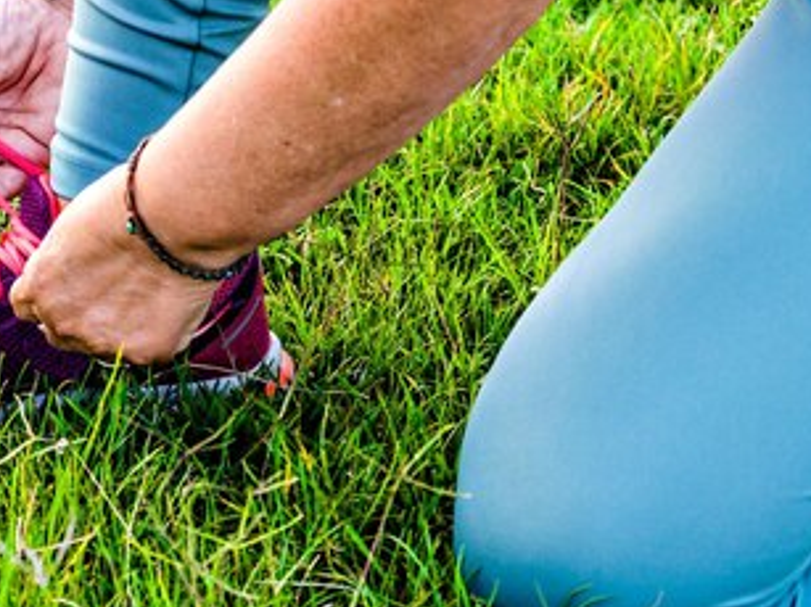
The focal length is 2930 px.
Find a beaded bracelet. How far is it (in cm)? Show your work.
Pixel: (157, 244)
Opposite edges: (128, 162), (210, 281)
Span in pixels = √((210 - 128)² + (281 - 162)²) = 145 px
True span ≈ 6.1 cm
Distance = focal length · true span / span in pixels = 2930 · 6.1 / 145 = 123.3 cm
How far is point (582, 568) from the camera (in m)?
1.24
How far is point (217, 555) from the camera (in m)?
1.27
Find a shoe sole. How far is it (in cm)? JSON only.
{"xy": [17, 407], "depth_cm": 137.9}
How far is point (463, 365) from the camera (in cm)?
143.5
